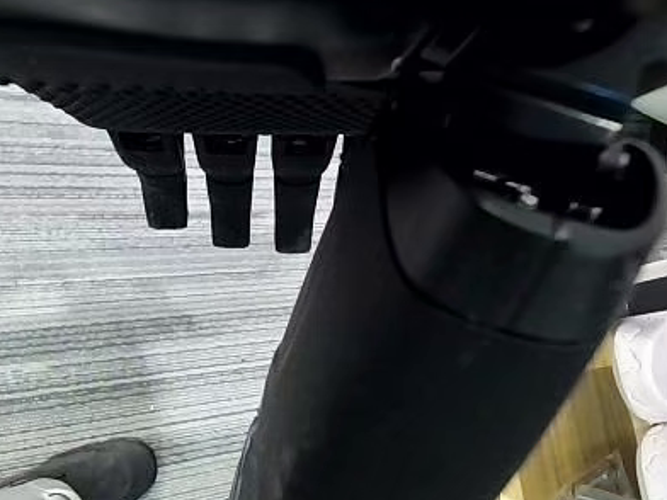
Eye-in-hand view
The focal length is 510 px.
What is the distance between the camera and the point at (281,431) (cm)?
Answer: The point at (281,431) sits about 7.7 centimetres away.
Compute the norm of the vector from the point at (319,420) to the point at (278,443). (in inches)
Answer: 0.4 inches or so.
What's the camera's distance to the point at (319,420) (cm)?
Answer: The point at (319,420) sits about 7.1 centimetres away.
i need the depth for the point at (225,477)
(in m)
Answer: It's 0.541 metres away.
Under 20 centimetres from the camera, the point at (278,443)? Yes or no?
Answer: yes
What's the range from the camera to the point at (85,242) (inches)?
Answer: 20.4 inches or so.
